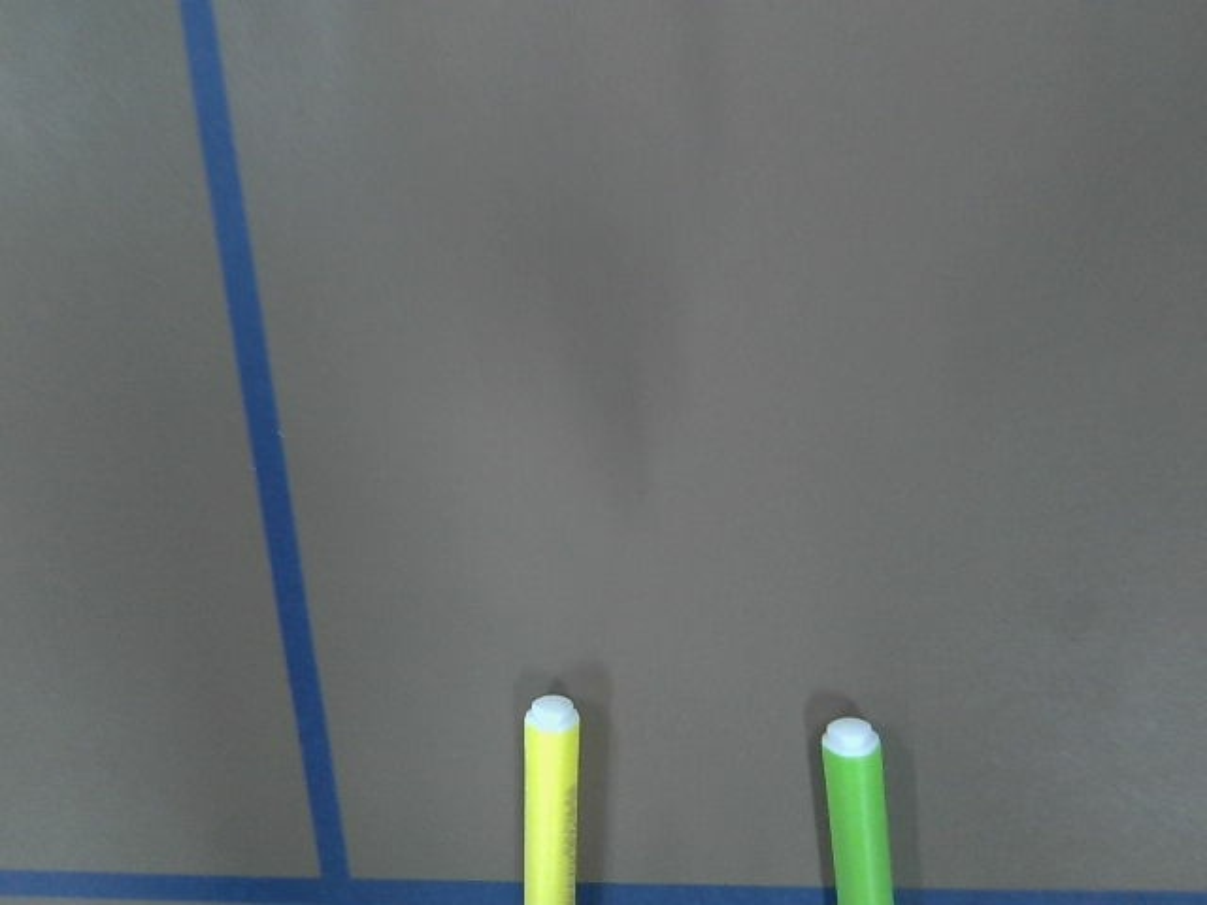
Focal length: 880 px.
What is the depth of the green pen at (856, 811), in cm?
26.1
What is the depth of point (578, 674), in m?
0.280
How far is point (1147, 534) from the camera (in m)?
0.251
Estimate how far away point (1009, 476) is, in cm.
25.4
